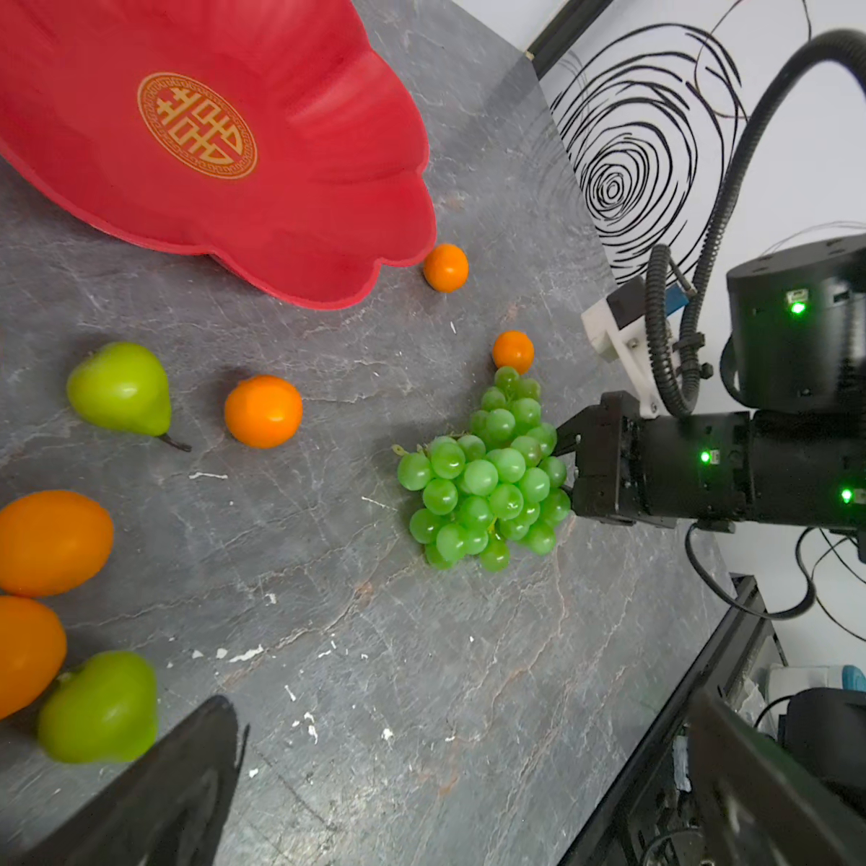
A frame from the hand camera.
Along the direction of approach, how far does the pear at (120,392) lie ahead of the tips? -> about 10.7 cm
How big is the gap between the gripper tips and the red flower-shaped fruit bowl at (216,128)? -> about 31.3 cm
For alignment with the pear at (120,392), how should the TCP move sideways and vertically in the tool frame? -> left: 12.5 cm, up: 2.2 cm
